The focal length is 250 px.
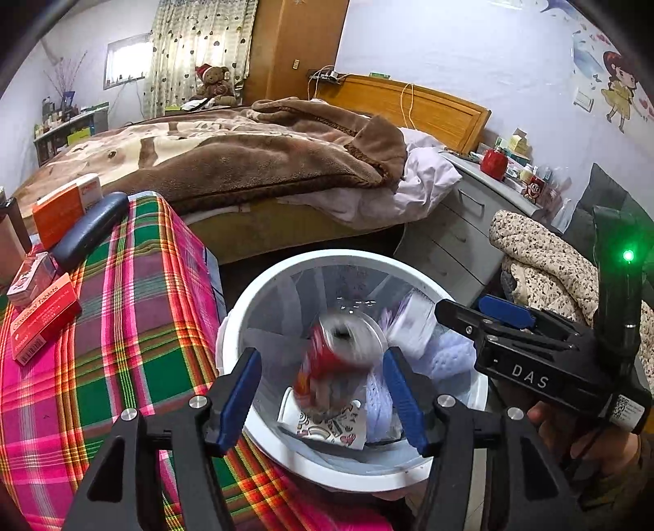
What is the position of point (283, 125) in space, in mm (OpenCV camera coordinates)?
(-209, -820, 1079)

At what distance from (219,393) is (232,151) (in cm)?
61.1

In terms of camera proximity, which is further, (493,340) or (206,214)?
(206,214)

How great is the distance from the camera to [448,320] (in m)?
0.158

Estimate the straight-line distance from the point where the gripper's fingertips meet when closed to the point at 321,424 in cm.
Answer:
8.7

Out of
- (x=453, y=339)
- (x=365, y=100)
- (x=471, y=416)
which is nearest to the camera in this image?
(x=471, y=416)

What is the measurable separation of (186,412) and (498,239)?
0.650 meters

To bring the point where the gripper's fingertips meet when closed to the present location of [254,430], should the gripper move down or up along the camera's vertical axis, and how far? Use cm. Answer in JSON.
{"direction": "down", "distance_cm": 5.6}

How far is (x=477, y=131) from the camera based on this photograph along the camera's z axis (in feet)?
2.575

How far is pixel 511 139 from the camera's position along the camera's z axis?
27.11 inches

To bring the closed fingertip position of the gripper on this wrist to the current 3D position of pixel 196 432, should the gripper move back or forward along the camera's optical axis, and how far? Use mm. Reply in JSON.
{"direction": "back", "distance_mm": 72}

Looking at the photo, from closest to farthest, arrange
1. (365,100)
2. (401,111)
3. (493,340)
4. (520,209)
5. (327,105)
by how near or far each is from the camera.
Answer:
(493,340), (520,209), (327,105), (401,111), (365,100)

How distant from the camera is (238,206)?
1.825 ft

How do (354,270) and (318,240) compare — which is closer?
(354,270)

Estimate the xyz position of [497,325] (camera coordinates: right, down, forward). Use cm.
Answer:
(10.2, 2.3, 12.2)

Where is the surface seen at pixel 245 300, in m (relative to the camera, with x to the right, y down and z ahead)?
(-0.068, 0.012, 0.208)

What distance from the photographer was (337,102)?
4.759ft

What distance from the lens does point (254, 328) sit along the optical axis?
222 millimetres

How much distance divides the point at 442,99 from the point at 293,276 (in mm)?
1230

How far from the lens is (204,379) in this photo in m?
0.156

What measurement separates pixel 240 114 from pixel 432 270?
1449 mm

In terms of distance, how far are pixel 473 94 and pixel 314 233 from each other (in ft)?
3.511

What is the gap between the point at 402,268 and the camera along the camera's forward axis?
0.906 ft

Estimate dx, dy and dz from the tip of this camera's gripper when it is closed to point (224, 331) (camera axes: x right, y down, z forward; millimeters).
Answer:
(-79, 0, 56)

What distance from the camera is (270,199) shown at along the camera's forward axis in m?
0.589

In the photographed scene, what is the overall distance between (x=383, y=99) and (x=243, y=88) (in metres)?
1.589

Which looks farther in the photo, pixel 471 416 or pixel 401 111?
pixel 401 111
